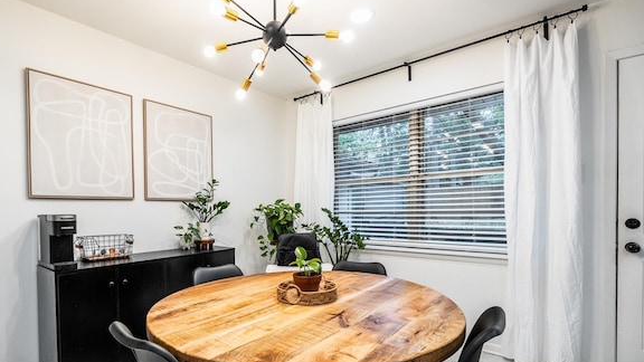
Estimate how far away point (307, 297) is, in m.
1.483
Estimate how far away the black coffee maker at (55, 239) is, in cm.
205.9
